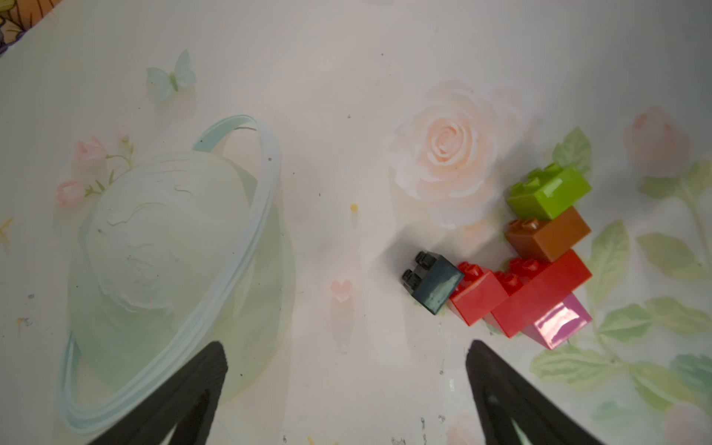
To grasp the lime-green brick at (552, 189), the jaws have to slide right.
The orange-brown brick at (540, 240) sits 0.145 meters from the gripper's fingertips.
The forward offset of the lime-green brick at (552, 189) from the gripper's fingertips along the tool axis is 0.089 meters.
In the wrist camera image, the vertical offset of the lime-green brick at (552, 189) from the gripper's pointing line is 0.029 meters up.
